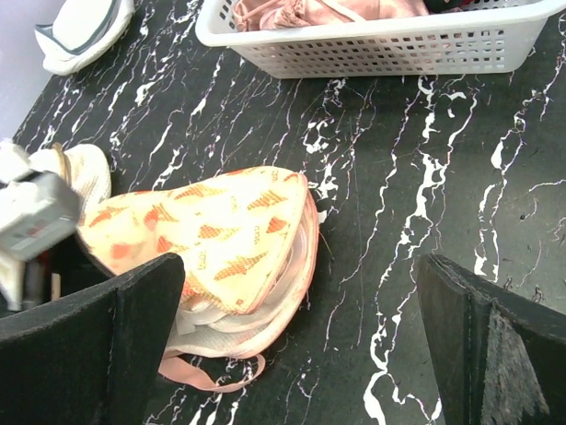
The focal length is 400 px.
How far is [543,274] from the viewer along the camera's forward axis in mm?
281

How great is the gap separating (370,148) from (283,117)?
12.0cm

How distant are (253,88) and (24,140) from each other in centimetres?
43.9

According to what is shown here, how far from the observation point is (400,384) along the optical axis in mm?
300

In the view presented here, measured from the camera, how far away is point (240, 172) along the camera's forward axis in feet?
1.299

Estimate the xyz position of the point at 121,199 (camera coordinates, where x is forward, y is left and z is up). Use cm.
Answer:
(44.4, 17.2, 1.4)

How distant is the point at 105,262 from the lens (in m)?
0.382

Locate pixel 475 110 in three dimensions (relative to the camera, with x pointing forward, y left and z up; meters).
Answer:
(0.357, -0.180, 0.096)

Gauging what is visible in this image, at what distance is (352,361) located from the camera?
0.323m

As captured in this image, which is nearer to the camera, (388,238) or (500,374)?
(500,374)

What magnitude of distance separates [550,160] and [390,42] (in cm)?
16.8

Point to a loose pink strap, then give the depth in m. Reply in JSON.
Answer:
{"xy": [189, 372], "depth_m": 0.381}

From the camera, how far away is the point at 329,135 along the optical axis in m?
0.422

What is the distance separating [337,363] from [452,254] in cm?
13.1

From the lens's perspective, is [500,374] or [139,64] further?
[139,64]

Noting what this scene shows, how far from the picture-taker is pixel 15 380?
6.8 centimetres

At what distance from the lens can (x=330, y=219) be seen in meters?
0.382

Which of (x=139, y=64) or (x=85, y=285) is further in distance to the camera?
(x=139, y=64)
